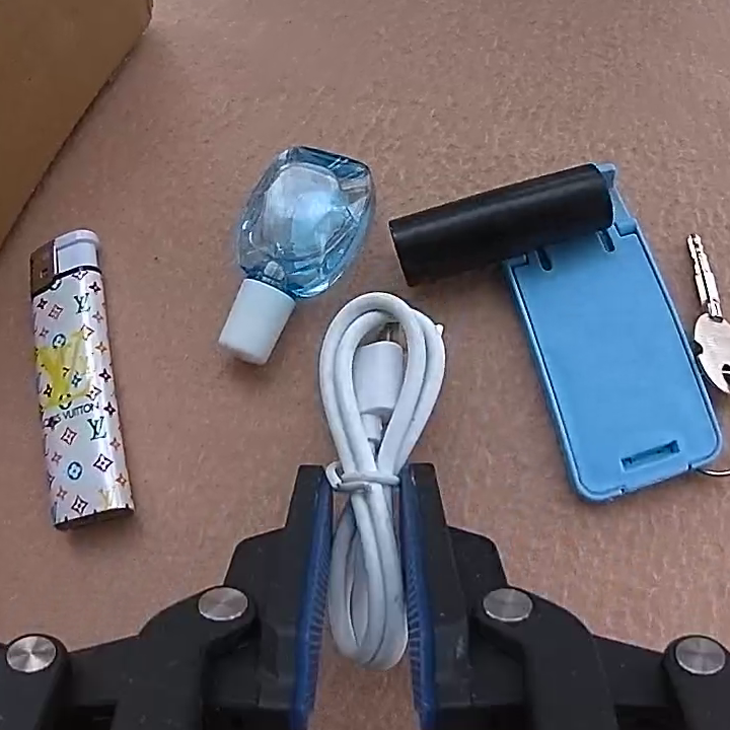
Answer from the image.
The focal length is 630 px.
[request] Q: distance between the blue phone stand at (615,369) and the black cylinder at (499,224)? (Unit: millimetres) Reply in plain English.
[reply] distance from the blue phone stand at (615,369) to the black cylinder at (499,224) is roughly 42 millimetres
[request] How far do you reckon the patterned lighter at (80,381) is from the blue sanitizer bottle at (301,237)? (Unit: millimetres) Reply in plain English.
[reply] Going straight from the patterned lighter at (80,381) to the blue sanitizer bottle at (301,237) covers 67 millimetres.
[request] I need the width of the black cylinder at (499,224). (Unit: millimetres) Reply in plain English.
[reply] The black cylinder at (499,224) is approximately 17 millimetres in width.
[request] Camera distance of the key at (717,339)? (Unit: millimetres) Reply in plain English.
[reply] From the viewpoint of this photo, the key at (717,339) is 132 millimetres away.
